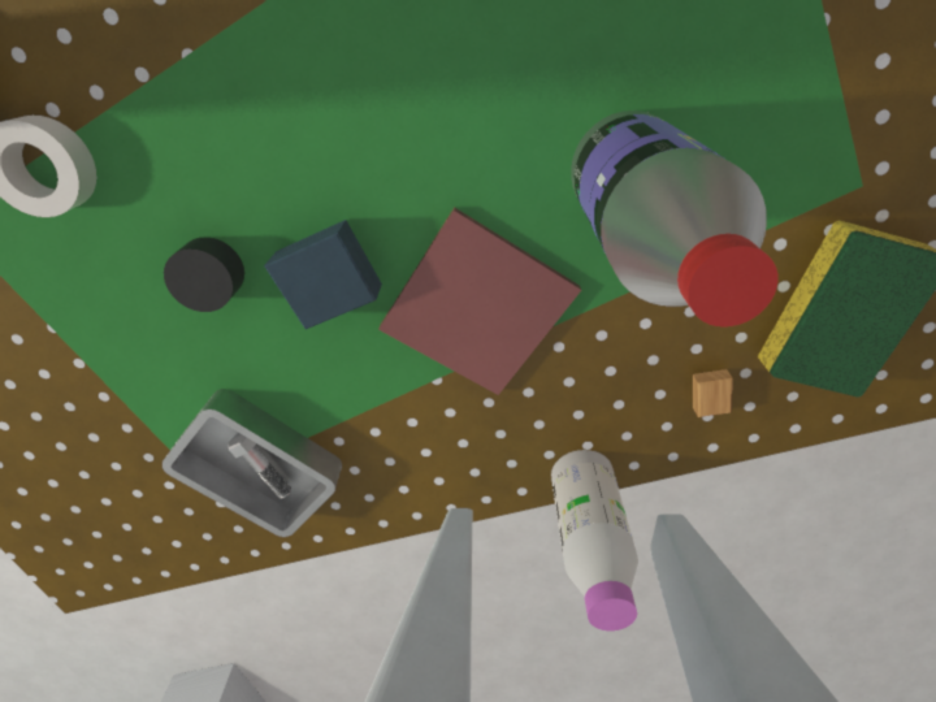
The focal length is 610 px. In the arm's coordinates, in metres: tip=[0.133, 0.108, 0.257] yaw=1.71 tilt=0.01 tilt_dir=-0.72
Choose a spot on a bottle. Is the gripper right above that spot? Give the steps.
Bottle: pixel (675, 219)
Spot straight below the gripper: (510, 194)
Offset right in the image ≈ 0.054 m
Offset up in the image ≈ 0.032 m (measured parallel to the ground, though from here the point appears below the landing spot)
Image right, in the arm's axes = (cos(yaw), sin(yaw)) = (cos(1.71), sin(1.71)) = (-0.139, 0.990)
Image up, in the arm's axes = (-sin(yaw), cos(yaw)) = (-0.990, -0.139)
Move = offset right × image right + offset up × image up = 0.054 × (-0.139, 0.990) + 0.032 × (-0.990, -0.139) = (-0.039, 0.049) m
Goal = tip + move = (0.133, 0.108) + (-0.039, 0.049) = (0.094, 0.157) m
Length of the move = √((-0.039)² + 0.049²) = 0.063 m
Lined up (within 0.02 m)? 0.063 ≥ 0.02, so no
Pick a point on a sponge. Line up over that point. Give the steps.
Sponge: pixel (850, 310)
Spot straight below the gripper: (510, 194)
Offset right in the image ≈ 0.213 m
Offset up in the image ≈ -0.059 m
Image right, in the arm's axes = (cos(yaw), sin(yaw)) = (cos(1.71), sin(1.71)) = (-0.139, 0.990)
Image up, in the arm's axes = (-sin(yaw), cos(yaw)) = (-0.990, -0.139)
Move = offset right × image right + offset up × image up = 0.213 × (-0.139, 0.990) + (-0.059) × (-0.990, -0.139) = (0.029, 0.219) m
Goal = tip + move = (0.133, 0.108) + (0.029, 0.219) = (0.162, 0.327) m
Length of the move = √(0.029² + 0.219²) = 0.221 m
Lined up before the move (within 0.02 m)? 0.221 ≥ 0.02, so no
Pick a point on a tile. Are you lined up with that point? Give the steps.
Tile: pixel (479, 303)
Spot straight below the gripper: (510, 194)
Offset right in the image ≈ -0.018 m
Offset up in the image ≈ -0.070 m
Image right, in the arm's axes = (cos(yaw), sin(yaw)) = (cos(1.71), sin(1.71)) = (-0.139, 0.990)
Image up, in the arm's axes = (-sin(yaw), cos(yaw)) = (-0.990, -0.139)
Move = offset right × image right + offset up × image up = -0.018 × (-0.139, 0.990) + (-0.070) × (-0.990, -0.139) = (0.072, -0.008) m
Goal = tip + move = (0.133, 0.108) + (0.072, -0.008) = (0.205, 0.100) m
Length of the move = √(0.072² + (-0.008)²) = 0.072 m
Lined up (within 0.02 m)? 0.072 ≥ 0.02, so no
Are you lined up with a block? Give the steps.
Block: pixel (324, 274)
Spot straight below the gripper: (510, 194)
Offset right in the image ≈ -0.113 m
Offset up in the image ≈ -0.045 m
Image right, in the arm's axes = (cos(yaw), sin(yaw)) = (cos(1.71), sin(1.71)) = (-0.139, 0.990)
Image up, in the arm's axes = (-sin(yaw), cos(yaw)) = (-0.990, -0.139)
Move = offset right × image right + offset up × image up = -0.113 × (-0.139, 0.990) + (-0.045) × (-0.990, -0.139) = (0.060, -0.106) m
Goal = tip + move = (0.133, 0.108) + (0.060, -0.106) = (0.193, 0.002) m
Length of the move = √(0.060² + (-0.106)²) = 0.122 m
Lined up (within 0.02 m)? 0.122 ≥ 0.02, so no
